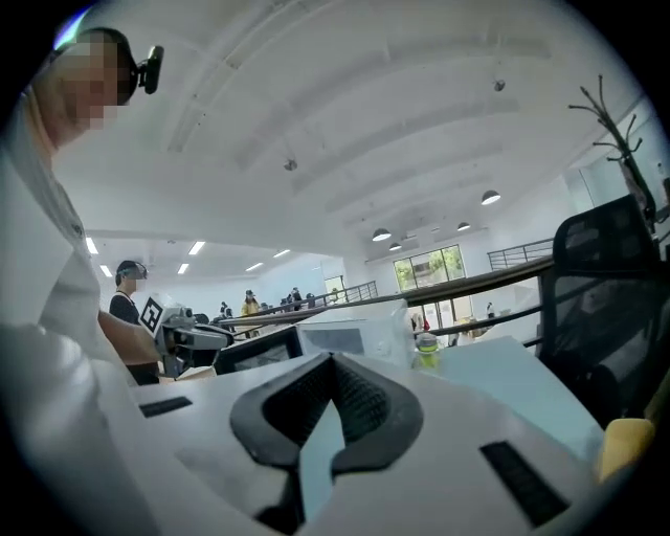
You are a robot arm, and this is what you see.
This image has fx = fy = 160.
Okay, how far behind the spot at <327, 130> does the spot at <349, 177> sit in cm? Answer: 116 cm behind.
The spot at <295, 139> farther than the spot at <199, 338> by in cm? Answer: It's 182 cm deeper.
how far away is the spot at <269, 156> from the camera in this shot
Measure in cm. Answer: Roughly 220 cm from the viewpoint.
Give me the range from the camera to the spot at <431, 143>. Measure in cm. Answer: About 232 cm from the camera.
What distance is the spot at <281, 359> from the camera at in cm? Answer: The depth is 55 cm.
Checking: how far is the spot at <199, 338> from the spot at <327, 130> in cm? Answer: approx 296 cm
